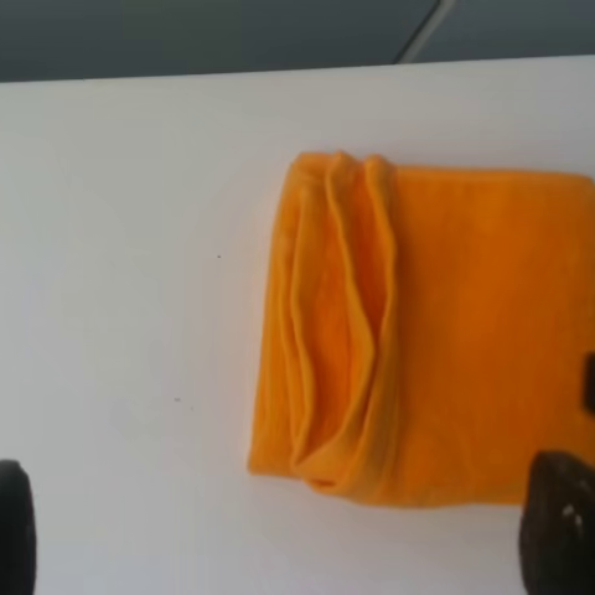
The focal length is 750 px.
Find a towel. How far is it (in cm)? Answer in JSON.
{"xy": [434, 340], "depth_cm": 37.3}
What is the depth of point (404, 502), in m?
0.363
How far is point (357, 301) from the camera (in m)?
0.356
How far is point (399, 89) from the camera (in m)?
0.453
